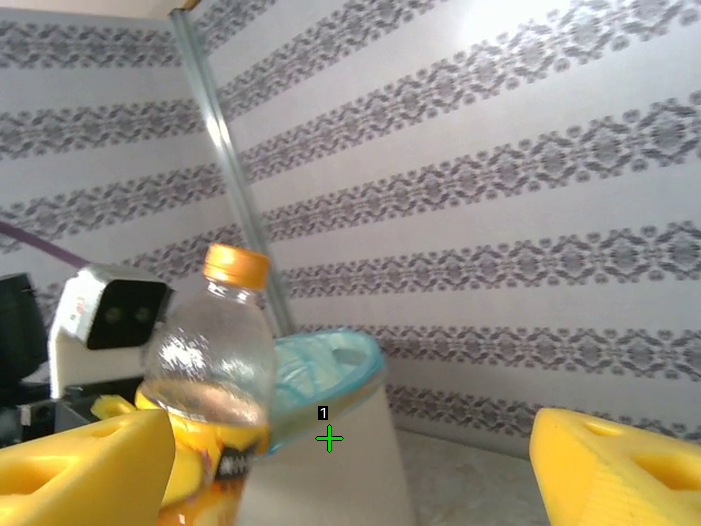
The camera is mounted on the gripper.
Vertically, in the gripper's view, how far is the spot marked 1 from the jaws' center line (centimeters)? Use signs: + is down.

30.6

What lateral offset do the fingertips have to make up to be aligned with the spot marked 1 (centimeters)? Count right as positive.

-2.3

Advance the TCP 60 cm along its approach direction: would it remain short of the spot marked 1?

No

